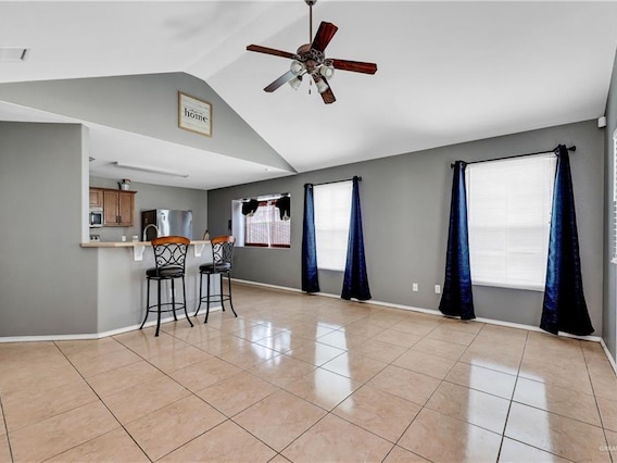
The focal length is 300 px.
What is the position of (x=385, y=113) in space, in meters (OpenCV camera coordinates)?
(0.97, -1.49, 3.74)

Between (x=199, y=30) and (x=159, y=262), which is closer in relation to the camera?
(x=199, y=30)

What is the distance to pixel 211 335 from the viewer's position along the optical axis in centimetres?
344

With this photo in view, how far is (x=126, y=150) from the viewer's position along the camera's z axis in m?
4.17

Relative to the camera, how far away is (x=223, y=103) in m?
4.32

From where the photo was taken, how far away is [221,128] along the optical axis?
434 centimetres

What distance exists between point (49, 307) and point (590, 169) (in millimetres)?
6039

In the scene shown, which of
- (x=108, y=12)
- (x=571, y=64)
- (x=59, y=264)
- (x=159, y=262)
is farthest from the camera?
(x=159, y=262)

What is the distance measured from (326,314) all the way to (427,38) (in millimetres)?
3474

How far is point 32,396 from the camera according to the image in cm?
219

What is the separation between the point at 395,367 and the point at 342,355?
51 centimetres

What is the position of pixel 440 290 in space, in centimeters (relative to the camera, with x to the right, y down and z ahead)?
(188, 84, 419)

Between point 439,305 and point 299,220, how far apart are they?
3.01 m

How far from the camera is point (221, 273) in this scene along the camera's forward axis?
4.31 meters

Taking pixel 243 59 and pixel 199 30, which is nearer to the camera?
pixel 199 30

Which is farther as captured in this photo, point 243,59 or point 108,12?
point 243,59

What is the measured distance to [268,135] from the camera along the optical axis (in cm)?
479

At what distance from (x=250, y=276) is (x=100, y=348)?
12.7ft

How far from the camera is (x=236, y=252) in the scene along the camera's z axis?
7.20 m

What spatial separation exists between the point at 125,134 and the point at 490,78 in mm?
4009

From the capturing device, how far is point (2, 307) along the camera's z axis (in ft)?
10.5

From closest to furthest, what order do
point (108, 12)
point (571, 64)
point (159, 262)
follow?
1. point (108, 12)
2. point (571, 64)
3. point (159, 262)

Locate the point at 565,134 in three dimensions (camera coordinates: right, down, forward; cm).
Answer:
(289, -109, 328)
